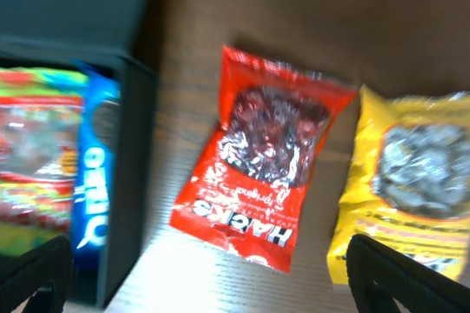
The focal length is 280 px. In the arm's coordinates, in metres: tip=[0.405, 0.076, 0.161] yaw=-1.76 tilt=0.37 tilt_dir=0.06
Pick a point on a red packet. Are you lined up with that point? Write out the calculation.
Red packet: pixel (239, 200)
Where the gripper would land: (222, 184)
Error right in the picture ≈ 0.014 m
Error up in the picture ≈ -0.014 m
Picture right, in the arm's axes = (cos(yaw), sin(yaw)) = (cos(-1.76), sin(-1.76)) = (-0.188, -0.982)
Picture up, in the arm's axes = (-sin(yaw), cos(yaw)) = (0.982, -0.188)
Move = error right × picture right + error up × picture up = 0.014 × (-0.188, -0.982) + (-0.014) × (0.982, -0.188) = (-0.016, -0.011) m
New position = tip + move = (0.405, 0.076) + (-0.016, -0.011) = (0.389, 0.065) m
Distance to move = √((-0.016)² + (-0.011)²) = 0.019 m
Lined up (within 0.02 m)? 0.019 < 0.02, so yes
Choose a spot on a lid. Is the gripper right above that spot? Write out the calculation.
Lid: pixel (70, 24)
Where the gripper would land: (222, 184)
Error right in the picture ≈ -0.099 m
Error up in the picture ≈ 0.112 m
Picture right, in the arm's axes = (cos(yaw), sin(yaw)) = (cos(-1.76), sin(-1.76)) = (-0.188, -0.982)
Picture up, in the arm's axes = (-sin(yaw), cos(yaw)) = (0.982, -0.188)
Move = error right × picture right + error up × picture up = -0.099 × (-0.188, -0.982) + 0.112 × (0.982, -0.188) = (0.129, 0.076) m
New position = tip + move = (0.405, 0.076) + (0.129, 0.076) = (0.534, 0.152) m
Distance to move = √(0.129² + 0.076²) = 0.150 m
Lined up (within 0.02 m)? 0.150 ≥ 0.02, so no
